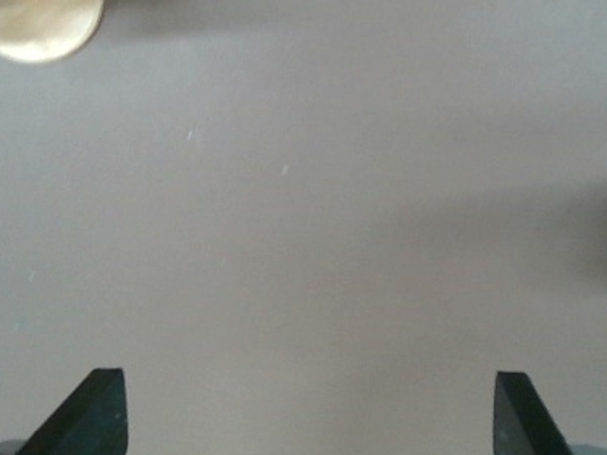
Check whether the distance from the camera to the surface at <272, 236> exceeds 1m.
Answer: No.
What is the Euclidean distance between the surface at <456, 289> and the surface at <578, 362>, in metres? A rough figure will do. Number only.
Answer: 0.16
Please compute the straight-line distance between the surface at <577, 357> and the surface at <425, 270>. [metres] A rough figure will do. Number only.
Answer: 0.19
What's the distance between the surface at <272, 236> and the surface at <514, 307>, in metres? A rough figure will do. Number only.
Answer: 0.26
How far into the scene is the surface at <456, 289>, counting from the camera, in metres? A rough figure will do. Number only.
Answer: 0.63
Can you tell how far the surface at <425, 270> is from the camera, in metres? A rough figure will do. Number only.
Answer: 0.62
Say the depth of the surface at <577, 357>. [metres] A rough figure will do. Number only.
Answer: 0.64
